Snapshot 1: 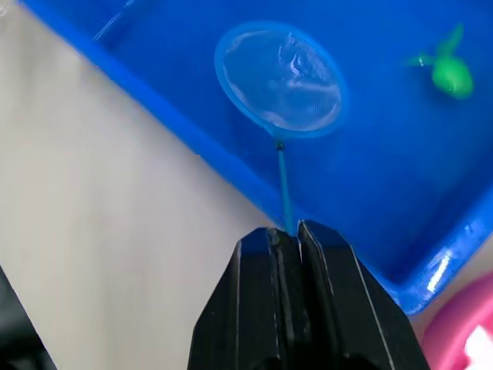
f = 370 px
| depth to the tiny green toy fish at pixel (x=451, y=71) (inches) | 7.7 |
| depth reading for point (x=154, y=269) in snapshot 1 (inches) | 8.6 |
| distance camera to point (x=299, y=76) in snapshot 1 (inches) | 7.9 |
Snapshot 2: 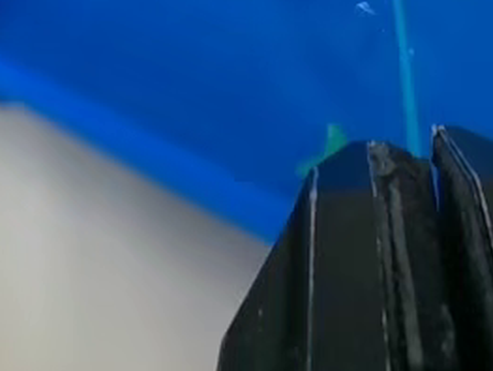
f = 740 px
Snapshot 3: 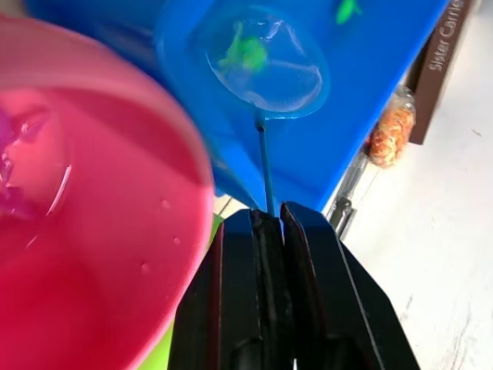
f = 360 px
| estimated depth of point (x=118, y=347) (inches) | 5.1 |
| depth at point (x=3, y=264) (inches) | 5.6 |
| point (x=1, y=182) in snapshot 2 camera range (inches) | 11.7 |
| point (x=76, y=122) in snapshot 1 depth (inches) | 10.5 |
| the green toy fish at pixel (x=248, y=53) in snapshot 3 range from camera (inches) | 7.4 |
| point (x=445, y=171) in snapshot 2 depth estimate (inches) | 3.0 |
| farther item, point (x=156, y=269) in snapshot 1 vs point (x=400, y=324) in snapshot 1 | point (x=156, y=269) in snapshot 1 |
